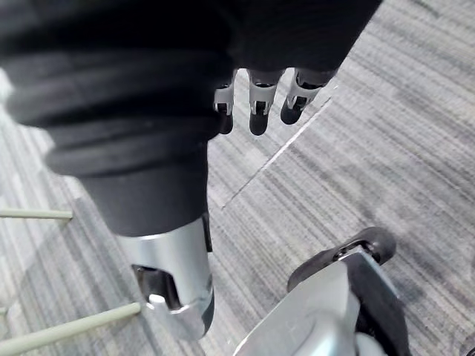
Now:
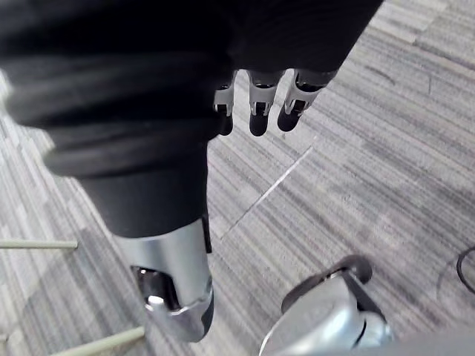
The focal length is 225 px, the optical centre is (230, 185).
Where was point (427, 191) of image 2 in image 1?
[469, 151]
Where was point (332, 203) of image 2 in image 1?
[351, 167]
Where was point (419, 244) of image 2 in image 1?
[455, 214]
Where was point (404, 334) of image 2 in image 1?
[430, 319]
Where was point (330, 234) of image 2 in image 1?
[348, 203]
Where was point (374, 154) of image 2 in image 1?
[407, 106]
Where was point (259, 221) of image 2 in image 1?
[265, 189]
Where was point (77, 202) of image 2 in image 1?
hidden
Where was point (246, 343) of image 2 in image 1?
[247, 322]
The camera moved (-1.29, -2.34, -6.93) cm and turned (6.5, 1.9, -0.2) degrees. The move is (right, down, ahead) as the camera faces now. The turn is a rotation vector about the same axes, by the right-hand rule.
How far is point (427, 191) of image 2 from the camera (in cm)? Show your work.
Match in image 1: (469, 151)
Lens distortion: too large to triangulate
Depth by eye: about 42.4 cm
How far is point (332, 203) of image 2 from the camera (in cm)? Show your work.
Match in image 1: (351, 167)
Lens distortion: small
With the camera's turn undone = (351, 167) rotated by (-6.5, -1.9, 0.2) degrees = (341, 193)
Shift in y = 193 - 203 = -10 px
Pixels from centre = 193 - 185 = 8 px
Depth = (focal length * move down - pixels from centre * move ahead) / shift = (225 * (-2.34) - 8 * (-6.93)) / (-10) = (-526.5 - (-55.44)) / (-10) = -471.06 / (-10) = 47.1 cm
